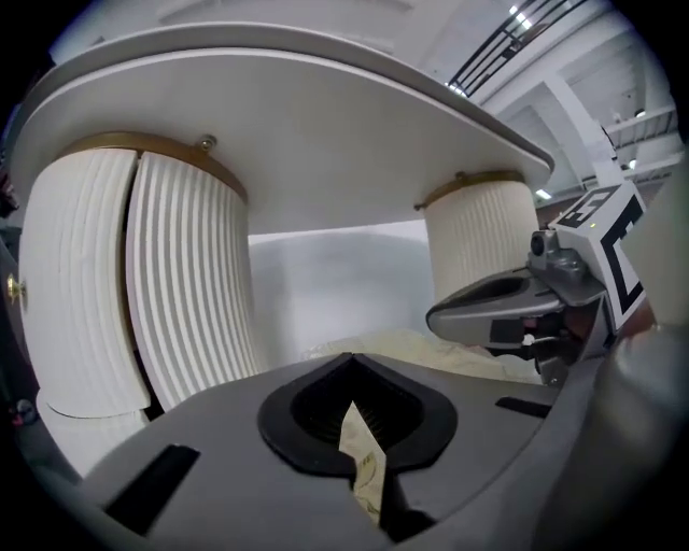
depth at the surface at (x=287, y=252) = 58.9 centimeters
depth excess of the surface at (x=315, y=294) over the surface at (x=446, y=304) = 47.8 centimeters
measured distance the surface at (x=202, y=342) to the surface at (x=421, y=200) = 50.6 centimeters
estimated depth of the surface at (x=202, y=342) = 12.7 centimeters
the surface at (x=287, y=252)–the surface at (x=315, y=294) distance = 19.2 centimeters
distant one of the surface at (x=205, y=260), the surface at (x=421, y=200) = The surface at (x=421, y=200)
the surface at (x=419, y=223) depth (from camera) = 69.6 centimeters
